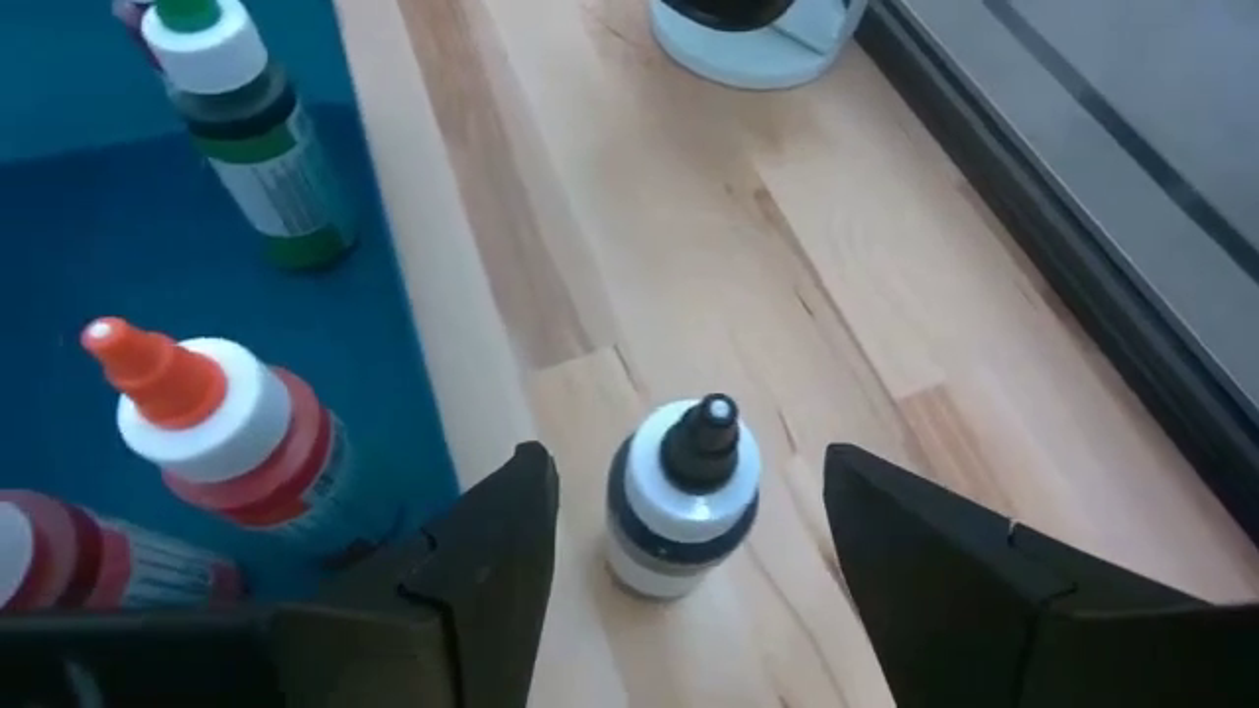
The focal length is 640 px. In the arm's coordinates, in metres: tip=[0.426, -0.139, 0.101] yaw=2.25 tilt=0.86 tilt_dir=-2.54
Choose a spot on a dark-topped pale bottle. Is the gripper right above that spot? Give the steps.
Dark-topped pale bottle: pixel (685, 500)
Where the gripper would land: (681, 490)
Gap right in the image: about 0.001 m
Gap up in the image: about -0.001 m
Image right, in the arm's axes = (cos(yaw), sin(yaw)) = (cos(2.25), sin(2.25)) = (-0.628, 0.778)
Image up, in the arm's axes = (-sin(yaw), cos(yaw)) = (-0.778, -0.628)
Move = gap right * image right + gap up * image up = 0.001 * (-0.628, 0.778) + (-0.001) * (-0.778, -0.628) = (0.000, 0.001) m
Target = tip + move = (0.426, -0.139) + (0.000, 0.001) = (0.426, -0.138) m
Distance to move = sqrt(0.000^2 + 0.001^2) = 0.001 m
Lined up (within 0.02 m)? 0.001 < 0.02, so yes
